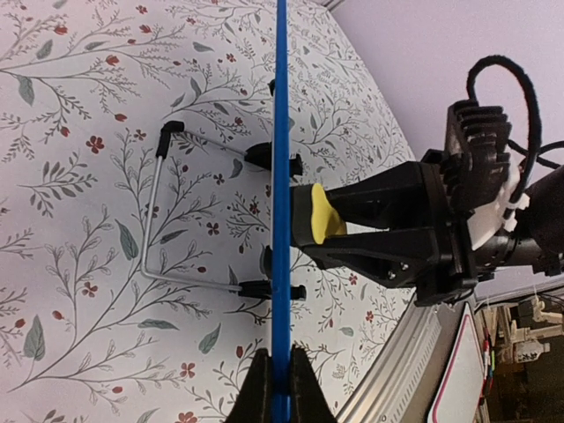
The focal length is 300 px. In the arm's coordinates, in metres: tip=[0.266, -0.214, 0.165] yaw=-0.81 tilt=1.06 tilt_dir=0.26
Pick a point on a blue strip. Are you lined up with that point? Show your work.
Blue strip: pixel (280, 160)
Where the gripper would land if lowered straight down: (146, 338)
Error right in the image ≈ -0.010 m (measured parallel to the ground, though from here the point appears right of the landing spot)
Error up in the image ≈ 0.068 m
Image right, in the arm's axes = (cos(yaw), sin(yaw)) = (cos(-0.81), sin(-0.81)) = (0.689, -0.724)
Image up, in the arm's axes = (-sin(yaw), cos(yaw)) = (0.724, 0.689)
Move = error right · image right + error up · image up = -0.010 · (0.689, -0.724) + 0.068 · (0.724, 0.689) = (0.042, 0.054) m
Target = tip + move = (0.266, -0.214) + (0.042, 0.054) = (0.308, -0.160) m
Distance to move = √(0.042² + 0.054²) = 0.068 m
Lined up (within 0.02 m)? 0.068 ≥ 0.02, so no
